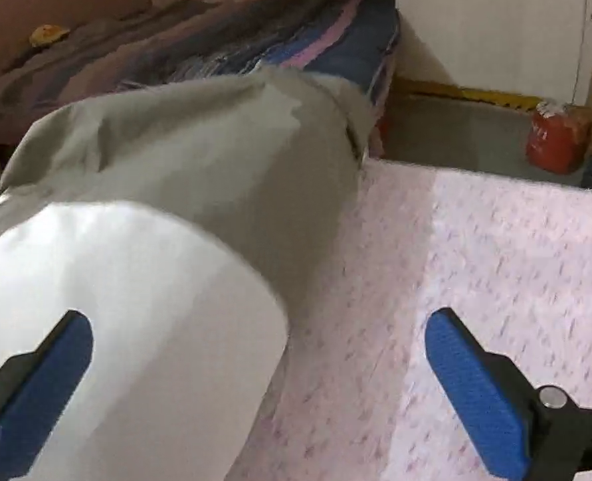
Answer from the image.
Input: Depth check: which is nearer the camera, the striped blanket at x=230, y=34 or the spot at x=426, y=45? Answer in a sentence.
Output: The striped blanket at x=230, y=34 is nearer the lens.
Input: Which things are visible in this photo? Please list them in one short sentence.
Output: In view are two blue-padded gripper fingers, a white rounded item, a grey-green cloth, a speckled pale pink surface, a striped blanket and a red container-like object.
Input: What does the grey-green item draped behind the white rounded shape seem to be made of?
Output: It seems to be made of fabric.
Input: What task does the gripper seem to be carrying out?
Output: The gripper seems to be handling or arranging the cloth on the surface, although the exact task is not certain.
